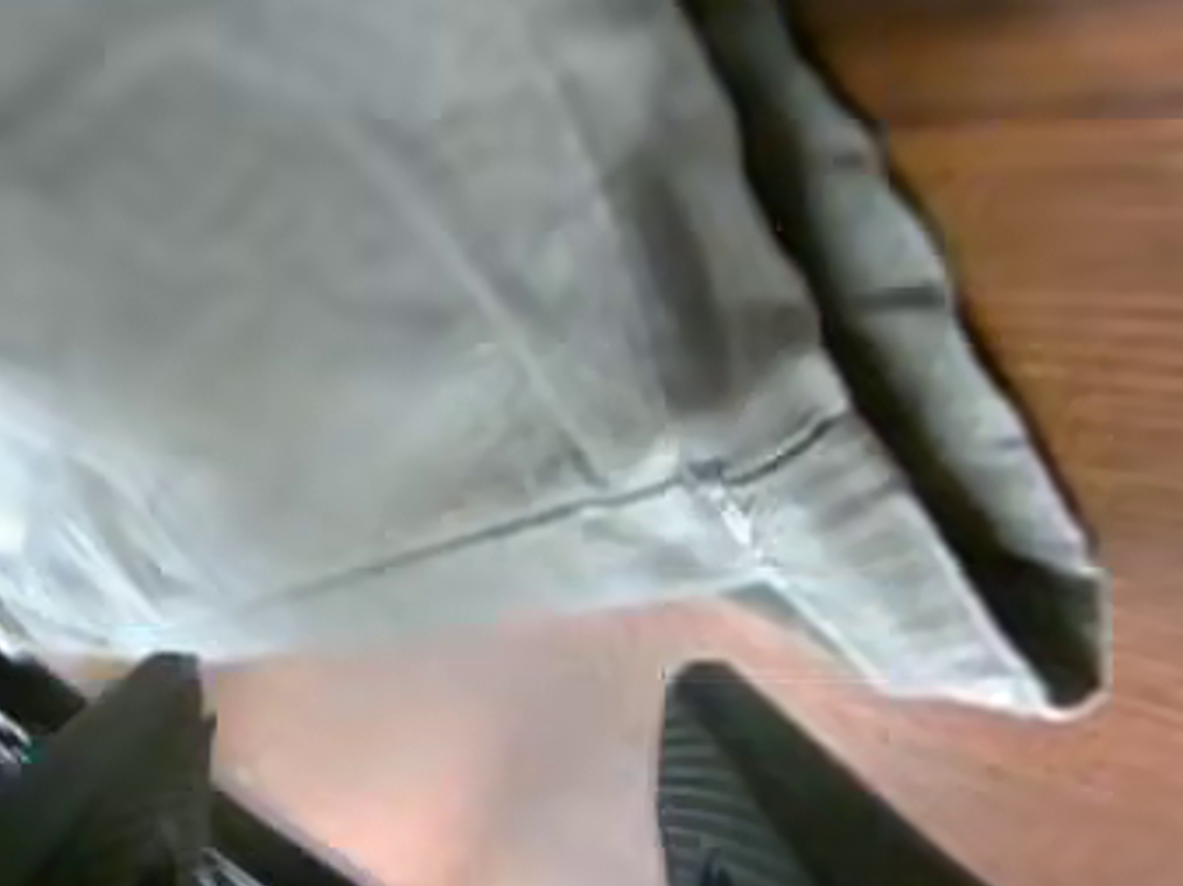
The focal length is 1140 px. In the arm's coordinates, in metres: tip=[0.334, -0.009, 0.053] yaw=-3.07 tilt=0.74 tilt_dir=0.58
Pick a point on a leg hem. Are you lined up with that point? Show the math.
Leg hem: at (901, 372)
Where the gripper would land if lowered vertically: (770, 311)
Offset right in the picture: about 0.015 m
Offset up in the picture: about -0.003 m
Picture right, in the arm's axes = (cos(yaw), sin(yaw)) = (cos(-3.07), sin(-3.07)) = (-0.997, -0.072)
Picture up, in the arm's axes = (-sin(yaw), cos(yaw)) = (0.072, -0.997)
Move = offset right * picture right + offset up * picture up = 0.015 * (-0.997, -0.072) + (-0.003) * (0.072, -0.997) = (-0.015, 0.002) m
Goal = tip + move = (0.334, -0.009) + (-0.015, 0.002) = (0.319, -0.007) m
Length of the move = sqrt((-0.015)^2 + 0.002^2) = 0.015 m
Lined up (within 0.02 m)? 0.015 < 0.02, so yes
